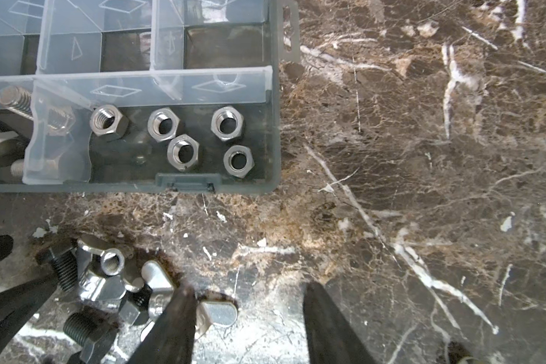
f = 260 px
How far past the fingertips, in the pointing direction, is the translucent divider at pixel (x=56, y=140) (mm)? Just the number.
96

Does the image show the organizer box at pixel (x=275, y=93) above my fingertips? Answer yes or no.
yes

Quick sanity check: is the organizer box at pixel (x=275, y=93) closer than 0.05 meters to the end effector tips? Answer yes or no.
no

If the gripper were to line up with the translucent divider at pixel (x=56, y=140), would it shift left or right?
left

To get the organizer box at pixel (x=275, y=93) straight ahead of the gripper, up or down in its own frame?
up

